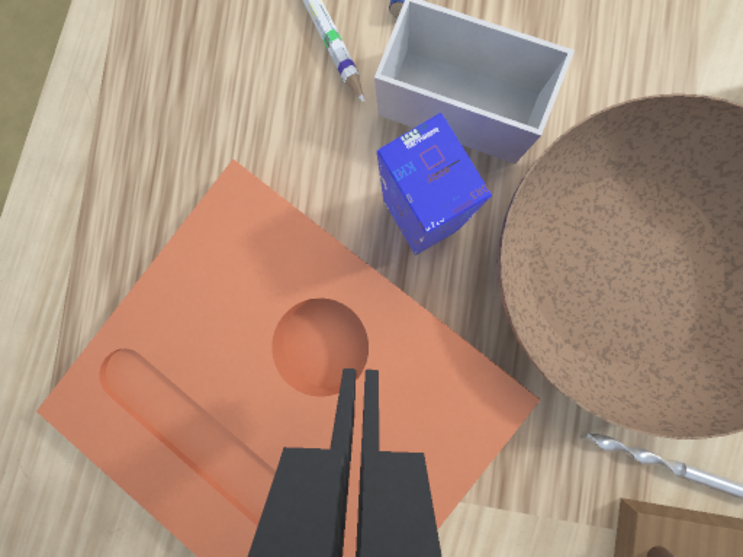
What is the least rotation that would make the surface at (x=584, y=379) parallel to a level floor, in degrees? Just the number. 46
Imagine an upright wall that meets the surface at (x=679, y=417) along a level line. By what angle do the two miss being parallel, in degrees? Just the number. 24
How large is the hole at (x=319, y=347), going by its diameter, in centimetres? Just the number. 5.5
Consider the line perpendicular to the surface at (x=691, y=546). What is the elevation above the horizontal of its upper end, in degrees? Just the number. 90
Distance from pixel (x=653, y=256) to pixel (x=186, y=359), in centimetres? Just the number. 27.2
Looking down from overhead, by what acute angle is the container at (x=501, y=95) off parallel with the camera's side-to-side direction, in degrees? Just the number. 22
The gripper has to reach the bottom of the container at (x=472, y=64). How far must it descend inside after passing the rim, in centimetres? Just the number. 3.9
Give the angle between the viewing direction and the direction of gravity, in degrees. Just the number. 5
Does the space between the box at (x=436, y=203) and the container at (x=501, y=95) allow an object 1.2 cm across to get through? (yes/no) yes
